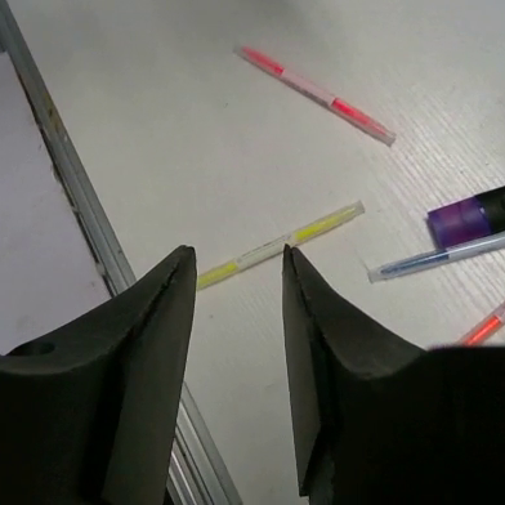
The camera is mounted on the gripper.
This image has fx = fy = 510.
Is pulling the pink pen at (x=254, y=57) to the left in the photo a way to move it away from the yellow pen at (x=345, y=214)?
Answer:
yes
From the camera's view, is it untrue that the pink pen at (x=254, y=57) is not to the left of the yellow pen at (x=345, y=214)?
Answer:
yes
